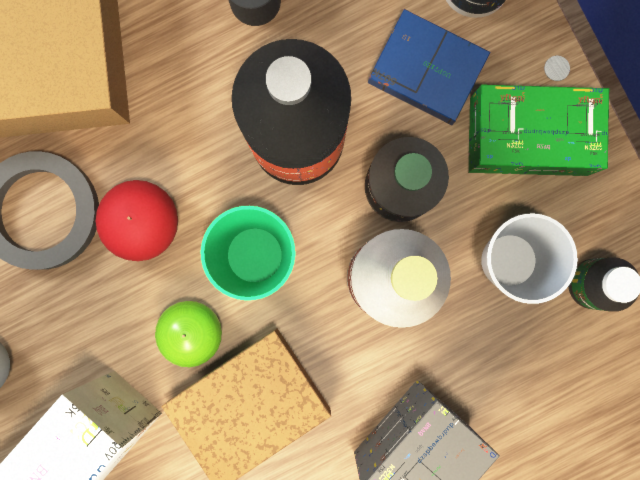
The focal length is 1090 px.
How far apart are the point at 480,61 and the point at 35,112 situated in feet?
1.321

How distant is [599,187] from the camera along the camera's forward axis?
40.42 inches

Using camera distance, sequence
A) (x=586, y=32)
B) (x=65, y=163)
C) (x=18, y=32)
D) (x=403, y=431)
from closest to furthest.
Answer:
(x=403, y=431)
(x=18, y=32)
(x=65, y=163)
(x=586, y=32)

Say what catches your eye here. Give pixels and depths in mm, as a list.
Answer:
- coin (557, 68): 1029 mm
- bottle (605, 284): 923 mm

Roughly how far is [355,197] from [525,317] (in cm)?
19.6

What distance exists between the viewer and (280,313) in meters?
1.022

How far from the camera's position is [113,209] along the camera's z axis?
0.960m

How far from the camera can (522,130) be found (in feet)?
3.129

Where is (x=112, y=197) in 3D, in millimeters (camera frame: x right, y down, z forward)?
(-185, -38, 967)

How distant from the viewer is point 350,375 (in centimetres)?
102.0

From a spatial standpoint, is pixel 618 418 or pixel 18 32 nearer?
pixel 18 32

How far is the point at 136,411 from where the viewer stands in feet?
3.101

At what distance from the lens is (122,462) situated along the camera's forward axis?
101.7 centimetres

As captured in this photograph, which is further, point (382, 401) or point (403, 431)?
point (382, 401)

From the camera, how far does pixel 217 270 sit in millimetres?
958

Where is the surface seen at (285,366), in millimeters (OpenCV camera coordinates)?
(-31, 112, 960)

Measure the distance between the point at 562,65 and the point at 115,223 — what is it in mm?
443

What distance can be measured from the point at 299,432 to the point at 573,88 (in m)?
0.388
